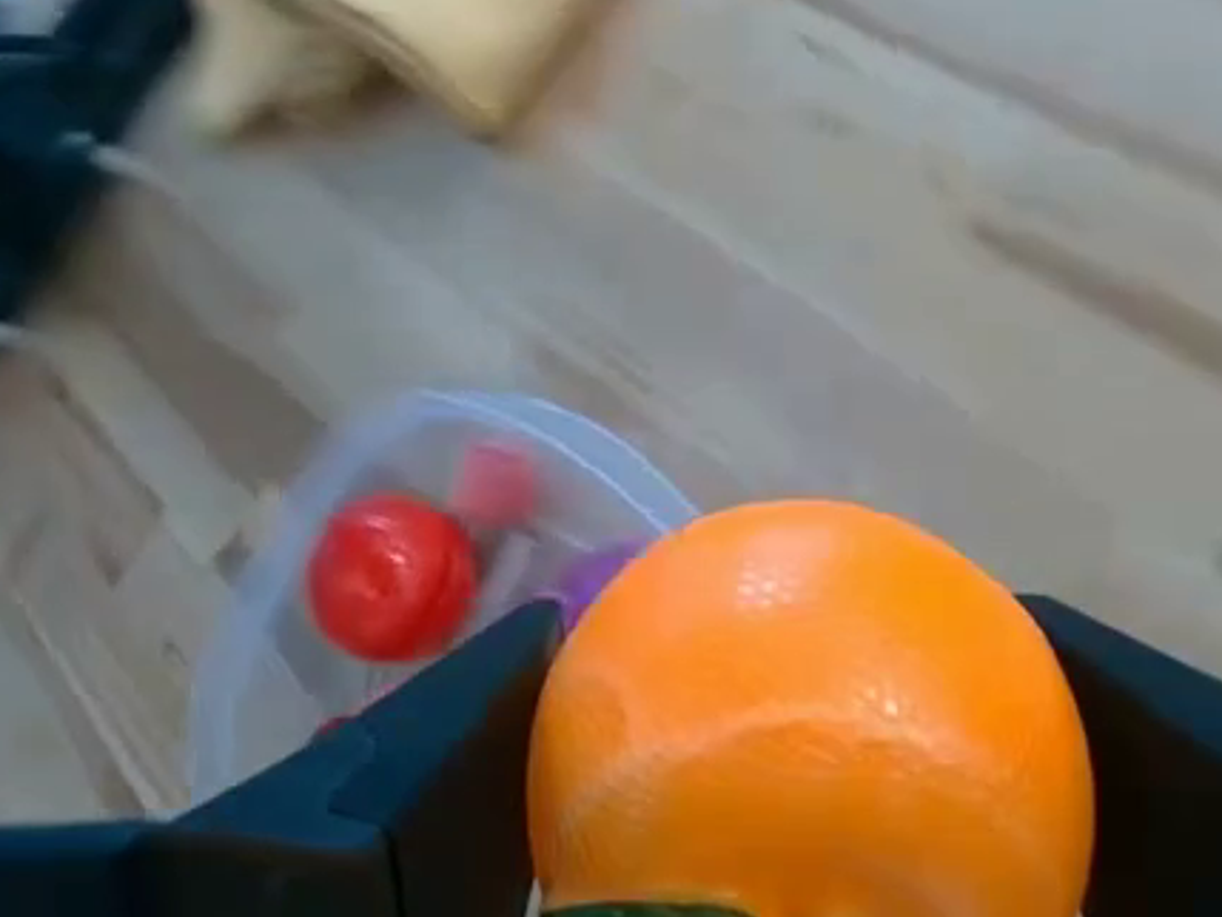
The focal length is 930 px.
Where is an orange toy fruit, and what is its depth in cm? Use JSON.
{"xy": [810, 736], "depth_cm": 7.0}
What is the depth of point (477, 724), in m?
0.076
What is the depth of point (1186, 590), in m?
0.235
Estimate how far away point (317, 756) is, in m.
0.068
